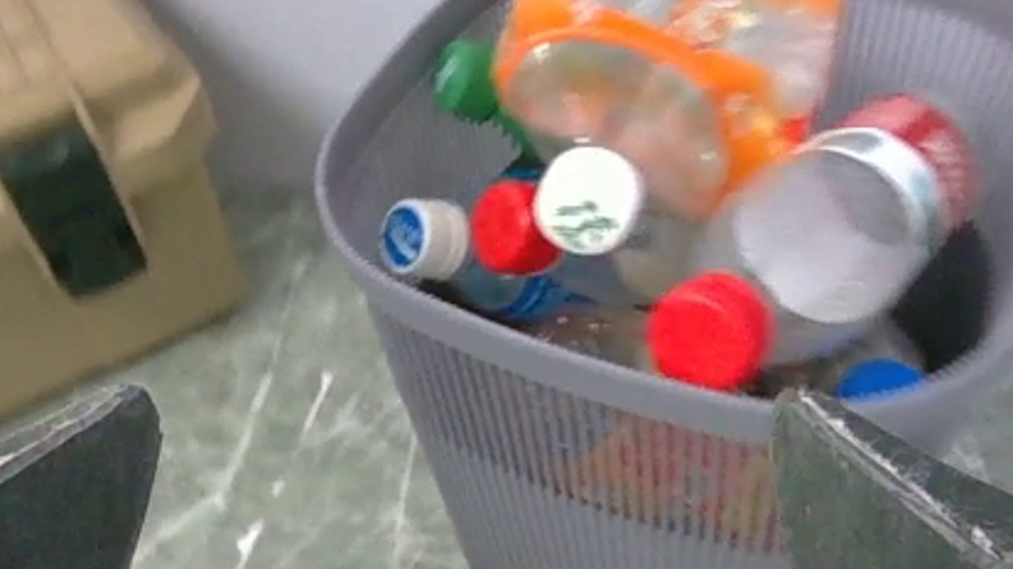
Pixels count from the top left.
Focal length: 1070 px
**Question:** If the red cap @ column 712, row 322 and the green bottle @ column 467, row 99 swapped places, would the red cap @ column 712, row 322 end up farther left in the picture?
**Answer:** yes

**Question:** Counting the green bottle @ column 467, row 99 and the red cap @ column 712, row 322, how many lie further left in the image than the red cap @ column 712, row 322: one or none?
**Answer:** one

